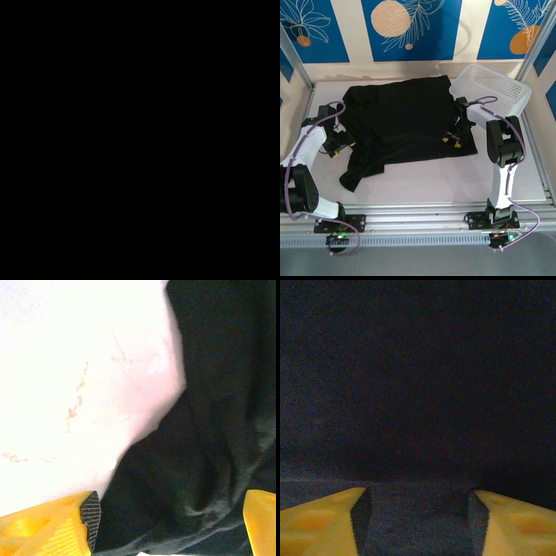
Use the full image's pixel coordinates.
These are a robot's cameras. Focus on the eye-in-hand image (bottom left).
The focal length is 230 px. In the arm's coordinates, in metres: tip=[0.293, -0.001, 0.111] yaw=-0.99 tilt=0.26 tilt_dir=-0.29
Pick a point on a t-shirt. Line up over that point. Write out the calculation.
T-shirt: pixel (259, 395)
Going straight down, the gripper lands at: (148, 430)
Gap right in the image ≈ 0.080 m
Gap up in the image ≈ 0.029 m
Image right, in the arm's axes = (cos(yaw), sin(yaw)) = (cos(-0.99), sin(-0.99)) = (0.549, -0.836)
Image up, in the arm's axes = (-sin(yaw), cos(yaw)) = (0.836, 0.549)
Move = gap right * image right + gap up * image up = 0.080 * (0.549, -0.836) + 0.029 * (0.836, 0.549) = (0.068, -0.051) m
Goal = tip + move = (0.293, -0.001) + (0.068, -0.051) = (0.361, -0.052) m
Length of the move = sqrt(0.068^2 + (-0.051)^2) = 0.085 m
Lined up before moving (within 0.02 m)? 0.085 >= 0.02, so no
